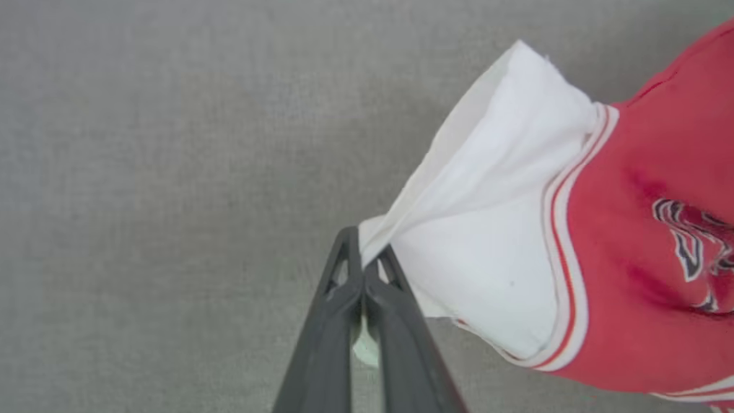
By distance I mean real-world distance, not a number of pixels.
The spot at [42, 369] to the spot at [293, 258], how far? Looks like 15.6 centimetres.
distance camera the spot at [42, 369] I'd estimate 19.8 centimetres.
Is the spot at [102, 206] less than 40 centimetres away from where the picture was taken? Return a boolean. true
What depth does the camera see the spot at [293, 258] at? 21.9 centimetres or so.
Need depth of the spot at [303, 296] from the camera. Somewhere near 21.5 centimetres.
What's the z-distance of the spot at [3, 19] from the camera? It's 25.3 centimetres away.
